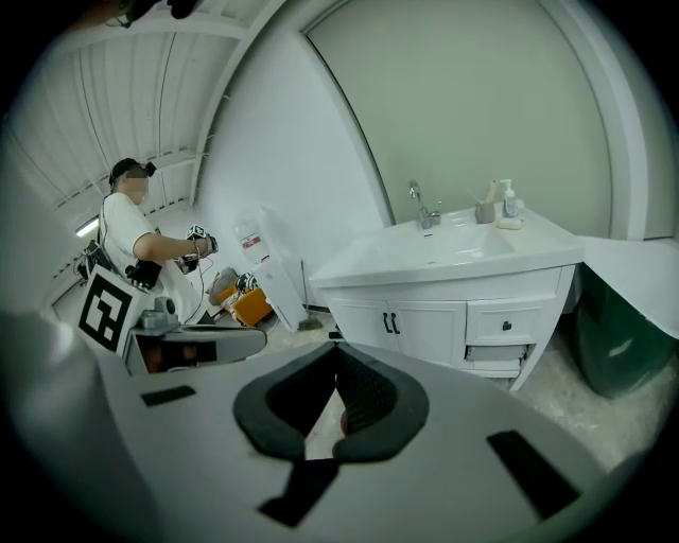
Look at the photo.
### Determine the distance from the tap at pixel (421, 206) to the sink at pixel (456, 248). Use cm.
33.5 centimeters or so.

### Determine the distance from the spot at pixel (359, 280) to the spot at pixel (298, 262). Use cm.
117.6 centimeters or so.

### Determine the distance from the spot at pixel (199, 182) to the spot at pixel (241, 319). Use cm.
269.7 centimeters or so.

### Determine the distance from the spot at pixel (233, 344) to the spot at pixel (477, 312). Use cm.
62.1 centimeters or so.

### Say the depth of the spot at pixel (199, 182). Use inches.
I'd say 90.2 inches.

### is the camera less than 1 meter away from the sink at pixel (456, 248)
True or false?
True.

